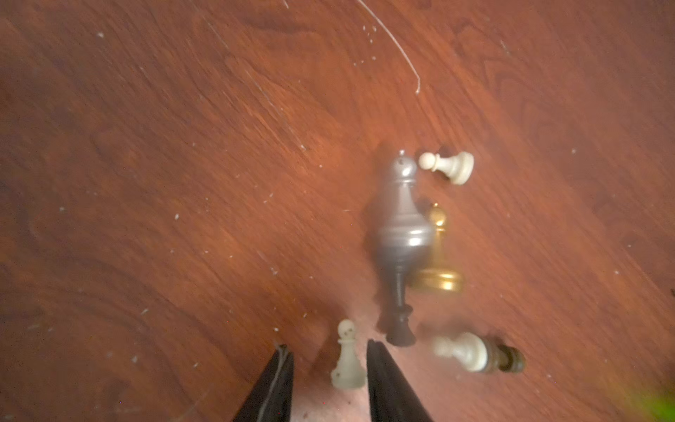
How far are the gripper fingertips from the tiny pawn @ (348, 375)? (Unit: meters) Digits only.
0.025
